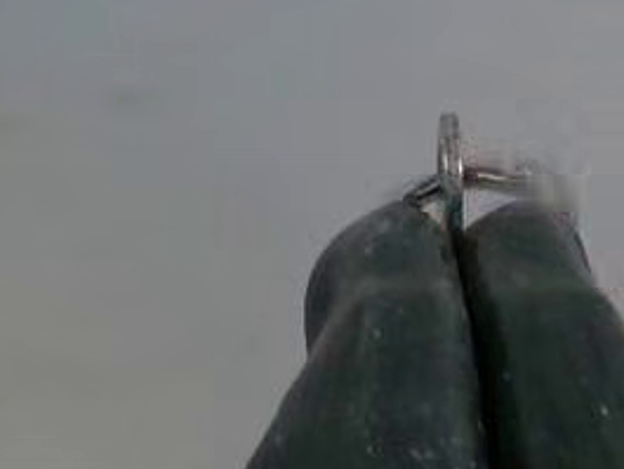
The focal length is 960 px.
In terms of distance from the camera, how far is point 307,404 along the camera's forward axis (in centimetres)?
6.7

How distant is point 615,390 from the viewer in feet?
0.212

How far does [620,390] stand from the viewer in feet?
0.212

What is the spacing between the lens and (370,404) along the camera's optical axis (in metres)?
0.064

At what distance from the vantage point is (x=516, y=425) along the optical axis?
0.065 meters

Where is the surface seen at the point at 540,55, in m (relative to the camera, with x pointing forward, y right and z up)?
(0.492, 0.118, 0.094)

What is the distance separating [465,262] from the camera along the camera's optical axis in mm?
87

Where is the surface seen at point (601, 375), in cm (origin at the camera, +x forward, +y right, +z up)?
(6.6, 2.0, -1.0)

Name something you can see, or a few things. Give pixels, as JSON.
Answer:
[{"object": "small metal ring", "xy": [450, 154]}]

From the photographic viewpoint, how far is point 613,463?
0.060m

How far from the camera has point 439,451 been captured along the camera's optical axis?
0.061 m
